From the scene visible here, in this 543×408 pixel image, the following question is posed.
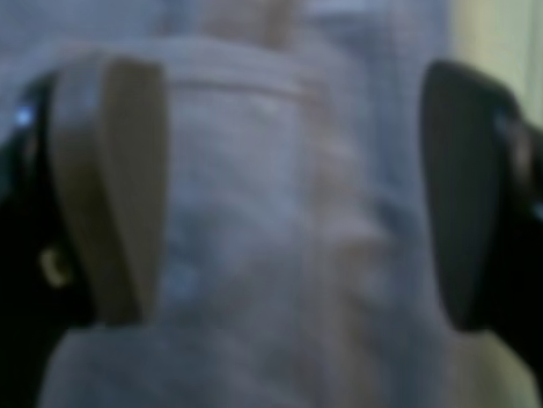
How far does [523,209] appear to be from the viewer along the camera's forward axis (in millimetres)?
80

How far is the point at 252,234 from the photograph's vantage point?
0.20 m

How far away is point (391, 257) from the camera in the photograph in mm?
196

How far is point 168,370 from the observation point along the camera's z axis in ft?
0.64

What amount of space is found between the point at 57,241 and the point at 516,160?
6.3cm

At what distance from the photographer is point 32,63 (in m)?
0.22

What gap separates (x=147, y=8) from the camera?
0.724 feet

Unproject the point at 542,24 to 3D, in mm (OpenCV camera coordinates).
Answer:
(93, -62, 211)

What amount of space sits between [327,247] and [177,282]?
0.05 metres

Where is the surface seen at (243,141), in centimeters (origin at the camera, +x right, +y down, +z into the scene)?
(-0.9, -2.1, 20.8)

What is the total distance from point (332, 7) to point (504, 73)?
0.06m

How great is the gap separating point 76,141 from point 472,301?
0.196 ft

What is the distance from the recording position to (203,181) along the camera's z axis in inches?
8.09

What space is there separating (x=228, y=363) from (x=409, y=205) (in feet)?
0.24

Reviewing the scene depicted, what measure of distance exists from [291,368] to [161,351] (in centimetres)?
3.9

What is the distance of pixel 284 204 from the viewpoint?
0.664 ft

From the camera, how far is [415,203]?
19.9cm

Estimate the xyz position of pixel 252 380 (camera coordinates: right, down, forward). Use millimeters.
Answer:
(-5, 52, 192)
